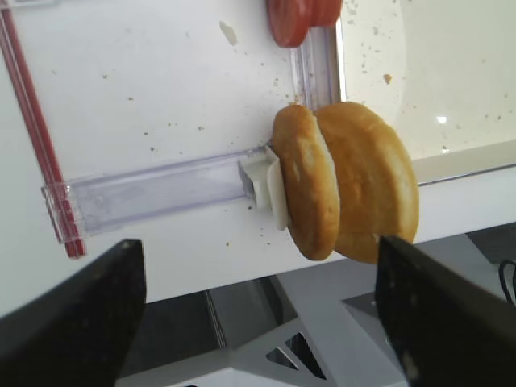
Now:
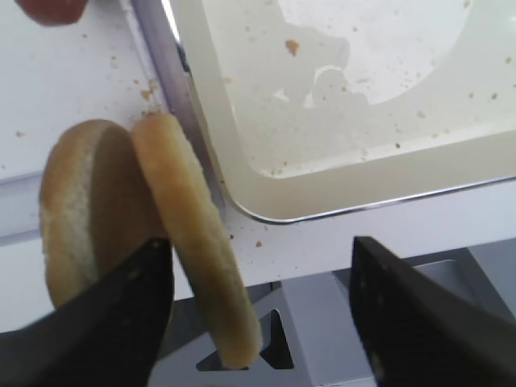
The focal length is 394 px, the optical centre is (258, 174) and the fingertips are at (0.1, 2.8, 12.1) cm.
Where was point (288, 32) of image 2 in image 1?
[386, 69]
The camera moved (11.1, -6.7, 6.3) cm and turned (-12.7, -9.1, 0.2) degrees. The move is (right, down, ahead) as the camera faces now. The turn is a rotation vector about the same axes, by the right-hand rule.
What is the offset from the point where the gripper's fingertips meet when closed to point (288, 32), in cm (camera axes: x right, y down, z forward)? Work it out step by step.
Match in image 1: (386, 69)
Lens distortion: small
Without the rotation = (386, 69) rotated by (12.7, 9.1, -0.2) degrees = (476, -45)
Disparity in x = 476 - 288 = 188 px
Pixels from centre = 476 - 258 = 218 px
Depth = (focal length × move right - pixels from centre × move ahead) / disparity = (394 × 11.1 - 218 × 6.3) / 188 = (4373.4 - 1373.4) / 188 = 3000 / 188 = 16.0 cm
Right of the camera = (x - centre x) × depth / focal length = (288 - 258) × 16.0 / 394 = 1.2 cm
Down from the camera = (y - centre y) × depth / focal length = (32 - 174) × 16.0 / 394 = -5.8 cm
From the fingertips = (right, down, depth) - fingertips = (1.2, -5.8, 16.0) - (0.1, 2.8, 12.1) = (1.1, -8.6, 3.9) cm
Between the fingers? no
